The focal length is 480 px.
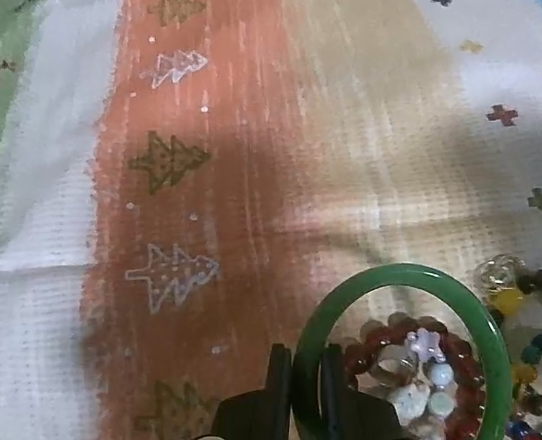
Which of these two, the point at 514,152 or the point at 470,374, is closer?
the point at 470,374

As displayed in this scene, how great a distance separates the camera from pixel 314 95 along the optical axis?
0.860 ft

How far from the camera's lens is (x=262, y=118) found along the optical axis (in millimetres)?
256

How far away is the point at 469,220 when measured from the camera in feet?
0.721

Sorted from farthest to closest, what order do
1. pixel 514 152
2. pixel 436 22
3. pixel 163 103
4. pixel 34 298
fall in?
pixel 436 22 → pixel 163 103 → pixel 514 152 → pixel 34 298

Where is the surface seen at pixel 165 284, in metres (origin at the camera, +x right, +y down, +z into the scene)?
(-0.049, 0.029, 0.212)

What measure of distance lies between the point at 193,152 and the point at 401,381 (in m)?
0.154

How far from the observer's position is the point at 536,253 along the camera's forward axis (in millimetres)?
209

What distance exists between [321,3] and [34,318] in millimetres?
263

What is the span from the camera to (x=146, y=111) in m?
0.262

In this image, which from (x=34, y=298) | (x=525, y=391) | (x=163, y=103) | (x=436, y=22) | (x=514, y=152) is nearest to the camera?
(x=525, y=391)

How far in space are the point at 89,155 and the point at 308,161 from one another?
0.396 feet

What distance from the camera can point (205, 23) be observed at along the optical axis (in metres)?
0.296

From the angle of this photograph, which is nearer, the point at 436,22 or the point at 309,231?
the point at 309,231

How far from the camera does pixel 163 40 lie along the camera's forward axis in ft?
0.956

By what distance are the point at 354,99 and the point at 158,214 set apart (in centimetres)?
12.5

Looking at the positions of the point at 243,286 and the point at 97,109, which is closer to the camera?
the point at 243,286

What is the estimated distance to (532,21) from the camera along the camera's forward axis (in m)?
0.291

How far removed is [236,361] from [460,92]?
0.197m

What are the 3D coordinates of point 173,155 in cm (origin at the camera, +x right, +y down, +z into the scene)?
(-5.2, -3.5, 24.7)

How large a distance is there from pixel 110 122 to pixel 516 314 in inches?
9.39

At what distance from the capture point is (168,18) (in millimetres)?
302

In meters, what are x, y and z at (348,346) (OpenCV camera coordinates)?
(0.033, 0.054, 0.197)
